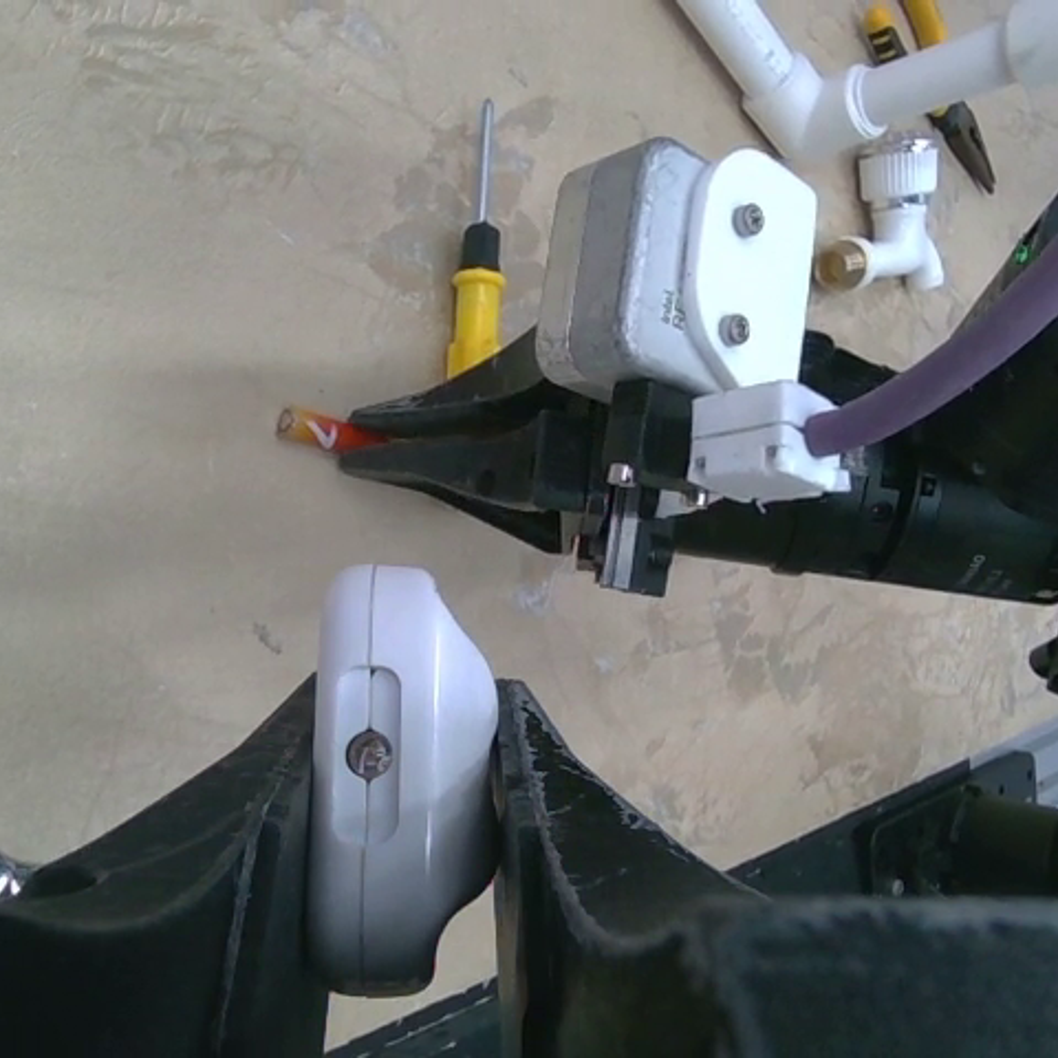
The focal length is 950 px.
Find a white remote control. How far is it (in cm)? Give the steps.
Position in the image: (402, 821)
Opposite edges: (403, 567), (403, 992)
Size in the image = 992 - 567 = 425 px
Physical size ≈ 4.7 cm
Distance = focal length × physical size / size in the image = 950 × 4.7 / 425 = 10.5 cm
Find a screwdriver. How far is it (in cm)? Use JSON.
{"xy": [481, 274], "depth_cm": 33.5}
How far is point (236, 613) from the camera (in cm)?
29.6
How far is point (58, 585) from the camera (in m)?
0.265
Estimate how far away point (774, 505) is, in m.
0.232
